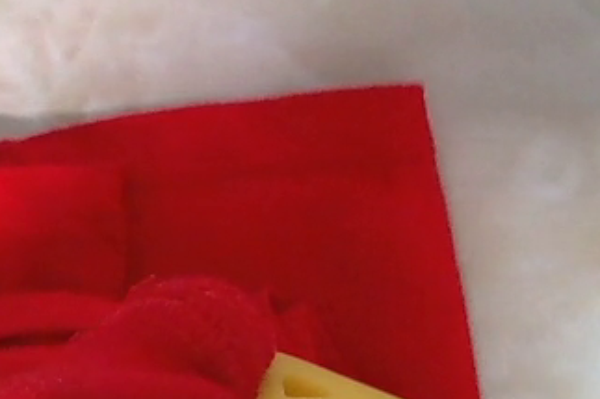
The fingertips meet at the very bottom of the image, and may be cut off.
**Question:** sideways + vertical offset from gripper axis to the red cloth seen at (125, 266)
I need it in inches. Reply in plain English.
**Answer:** Shift 1.0in left and 1.9in down.

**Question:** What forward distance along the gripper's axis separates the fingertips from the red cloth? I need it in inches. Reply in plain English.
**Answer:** Estimated 3.4in.

